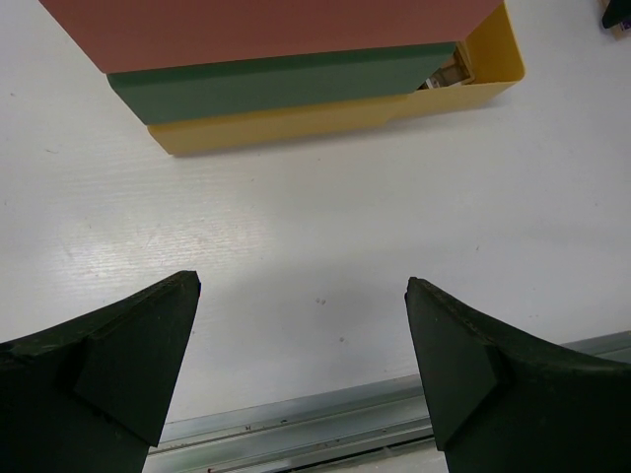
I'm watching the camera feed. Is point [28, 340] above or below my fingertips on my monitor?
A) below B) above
A) below
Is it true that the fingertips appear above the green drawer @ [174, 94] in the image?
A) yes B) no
B) no
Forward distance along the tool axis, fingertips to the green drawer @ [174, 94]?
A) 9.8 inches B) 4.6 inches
B) 4.6 inches
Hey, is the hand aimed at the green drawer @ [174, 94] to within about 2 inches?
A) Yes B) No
B) No
